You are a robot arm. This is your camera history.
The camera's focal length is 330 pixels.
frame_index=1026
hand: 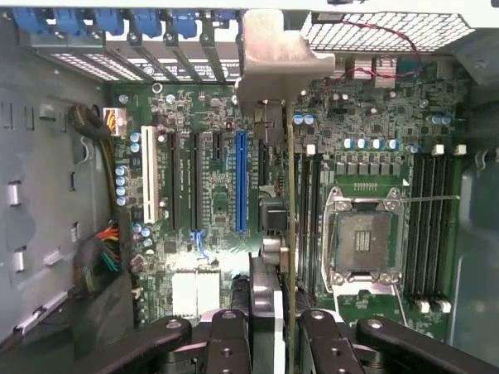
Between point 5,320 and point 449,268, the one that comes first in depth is point 5,320.
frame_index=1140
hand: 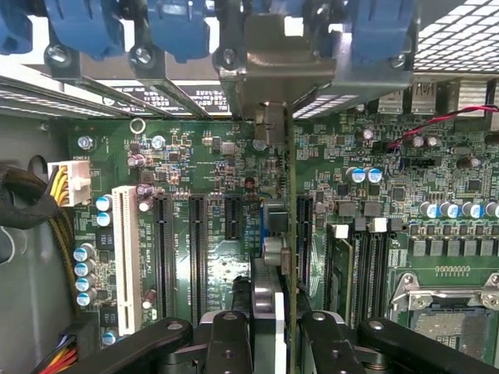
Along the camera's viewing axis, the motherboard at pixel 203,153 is 7.4 inches out.
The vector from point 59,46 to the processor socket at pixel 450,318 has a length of 9.5 inches.
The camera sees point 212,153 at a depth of 7.4 inches.
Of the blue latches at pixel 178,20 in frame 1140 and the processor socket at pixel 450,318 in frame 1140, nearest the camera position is the blue latches.
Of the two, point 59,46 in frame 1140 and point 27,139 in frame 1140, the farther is point 27,139 in frame 1140.
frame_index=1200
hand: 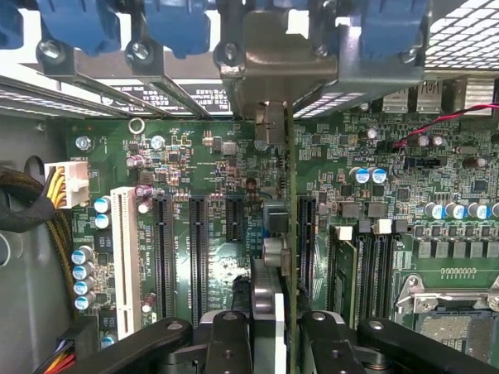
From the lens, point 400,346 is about 3.4 inches away.
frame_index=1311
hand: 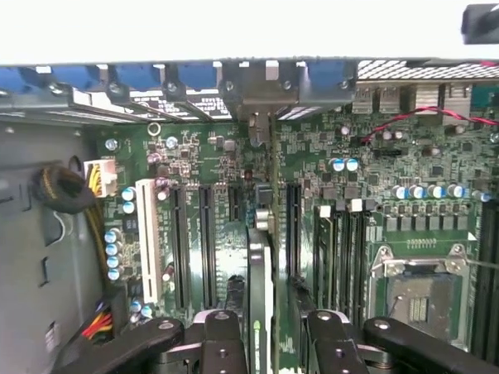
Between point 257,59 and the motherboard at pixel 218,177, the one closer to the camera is point 257,59.
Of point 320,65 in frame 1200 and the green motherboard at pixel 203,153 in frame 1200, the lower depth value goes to point 320,65 in frame 1200.
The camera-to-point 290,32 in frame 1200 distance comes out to 2.9 inches.
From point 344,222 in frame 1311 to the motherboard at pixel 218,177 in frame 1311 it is 3.7 inches.
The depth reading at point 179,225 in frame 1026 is 11.9 inches.
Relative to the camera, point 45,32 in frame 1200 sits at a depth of 2.8 inches.
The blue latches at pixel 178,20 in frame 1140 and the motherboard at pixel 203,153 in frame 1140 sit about 4.9 inches from each other.
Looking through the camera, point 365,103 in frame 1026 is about 11.5 inches away.
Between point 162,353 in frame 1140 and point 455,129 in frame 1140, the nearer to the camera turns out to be point 162,353 in frame 1140.
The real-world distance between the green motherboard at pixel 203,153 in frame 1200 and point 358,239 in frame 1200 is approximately 4.0 inches.
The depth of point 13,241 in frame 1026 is 7.1 inches.
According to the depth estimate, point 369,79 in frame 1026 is 10.5 inches from the camera.
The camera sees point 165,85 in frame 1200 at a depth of 3.5 inches.
